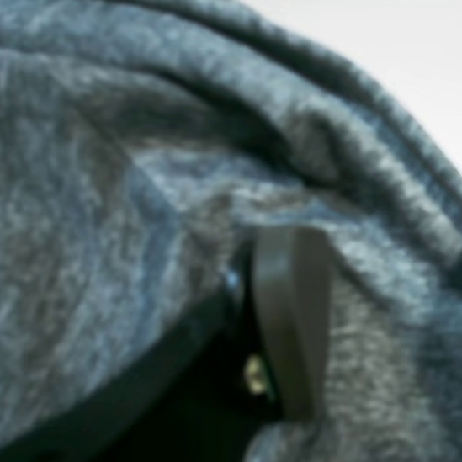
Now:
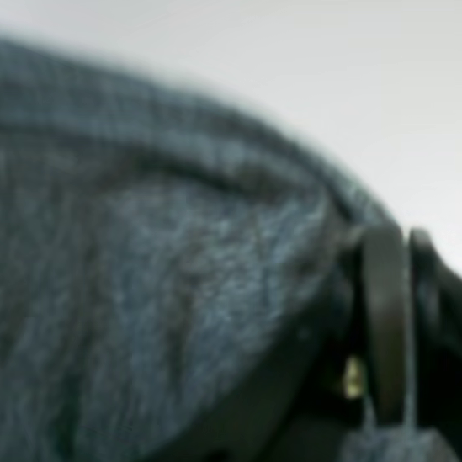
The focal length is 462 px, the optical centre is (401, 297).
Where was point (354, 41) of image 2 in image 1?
out of view
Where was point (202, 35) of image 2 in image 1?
out of view
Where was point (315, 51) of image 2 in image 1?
out of view
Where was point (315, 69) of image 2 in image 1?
out of view
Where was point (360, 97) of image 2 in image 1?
out of view
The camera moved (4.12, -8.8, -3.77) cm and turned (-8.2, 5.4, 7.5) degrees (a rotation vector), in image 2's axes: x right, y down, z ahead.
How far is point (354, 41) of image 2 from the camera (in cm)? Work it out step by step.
Match in image 1: out of view, so can't triangulate
Depth by eye ≈ 18.0 cm
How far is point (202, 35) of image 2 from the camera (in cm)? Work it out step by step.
Match in image 1: out of view, so can't triangulate
Depth by eye ≈ 17.0 cm
